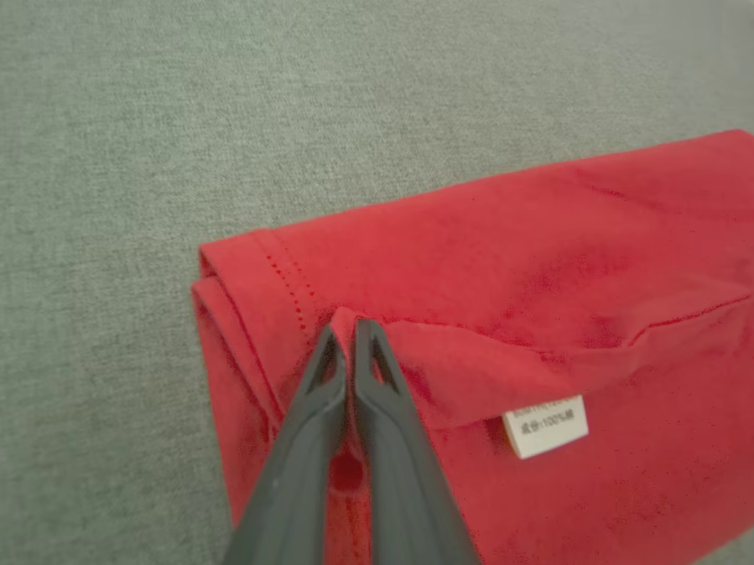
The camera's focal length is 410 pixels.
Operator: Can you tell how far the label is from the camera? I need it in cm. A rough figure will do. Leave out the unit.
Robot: 11
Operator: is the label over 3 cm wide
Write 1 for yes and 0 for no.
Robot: 0
